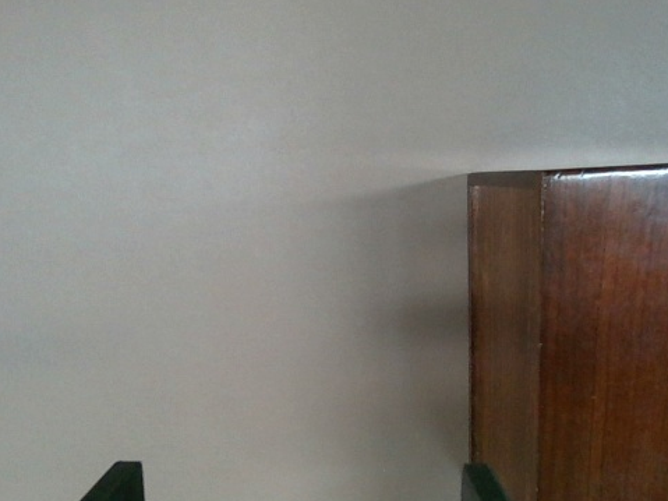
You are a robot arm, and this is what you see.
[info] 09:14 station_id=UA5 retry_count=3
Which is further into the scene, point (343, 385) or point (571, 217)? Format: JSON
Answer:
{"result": "point (343, 385)"}
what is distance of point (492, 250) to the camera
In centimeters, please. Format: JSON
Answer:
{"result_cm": 46.9}
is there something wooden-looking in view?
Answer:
yes, on the right
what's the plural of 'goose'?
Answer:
geese
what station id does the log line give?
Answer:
UA5
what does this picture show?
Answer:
a glossy reddish-brown wooden piece, maybe furniture, stands against a plain pale grey wall, with two dark gripper tips at the bottom edge.
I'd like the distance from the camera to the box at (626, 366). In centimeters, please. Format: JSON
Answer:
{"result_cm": 35.3}
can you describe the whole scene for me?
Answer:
most of the view is a plain, pale greyish surface that looks like a wall, with soft shadows on it. on the right is a shiny brown wooden object with a flat top and a vertical edge. two dark gripper tips poke in at the bottom.
